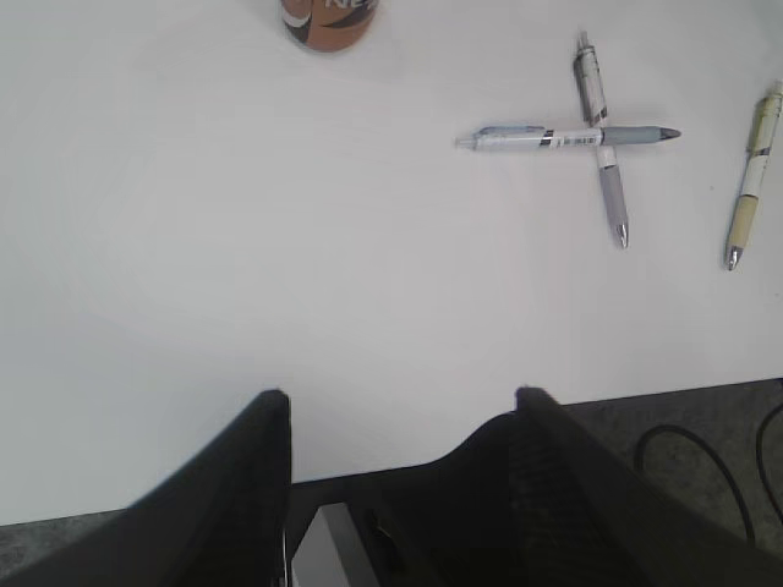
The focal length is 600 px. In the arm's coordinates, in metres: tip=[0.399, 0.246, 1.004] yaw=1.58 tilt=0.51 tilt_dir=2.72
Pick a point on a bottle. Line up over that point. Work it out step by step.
Bottle: pixel (327, 25)
Where the gripper would land: (303, 364)
Gap right in the image ≈ 0.006 m
Gap up in the image ≈ 0.188 m
Image right, in the arm's axes = (cos(yaw), sin(yaw)) = (cos(1.58), sin(1.58)) = (-0.009, 1.000)
Image up, in the arm's axes = (-sin(yaw), cos(yaw)) = (-1.000, -0.009)
Move = gap right * image right + gap up * image up = 0.006 * (-0.009, 1.000) + 0.188 * (-1.000, -0.009) = (-0.188, 0.004) m
Target = tip + move = (0.399, 0.246) + (-0.188, 0.004) = (0.211, 0.250) m
Distance to move = sqrt((-0.188)^2 + 0.004^2) = 0.188 m
Lined up before moving (within 0.02 m)? 0.188 >= 0.02, so no
